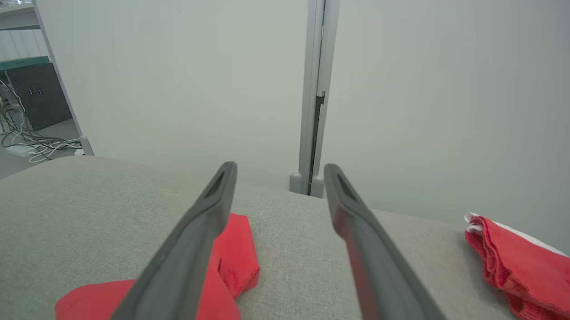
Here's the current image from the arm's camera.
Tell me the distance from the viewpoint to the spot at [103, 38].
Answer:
0.689 meters
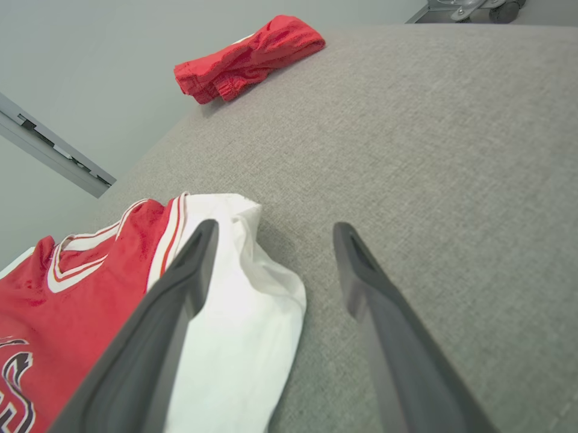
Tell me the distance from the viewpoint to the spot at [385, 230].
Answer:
0.135 meters
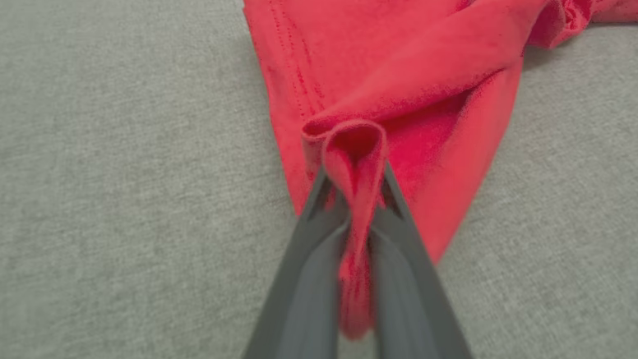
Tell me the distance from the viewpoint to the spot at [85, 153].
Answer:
0.170 meters
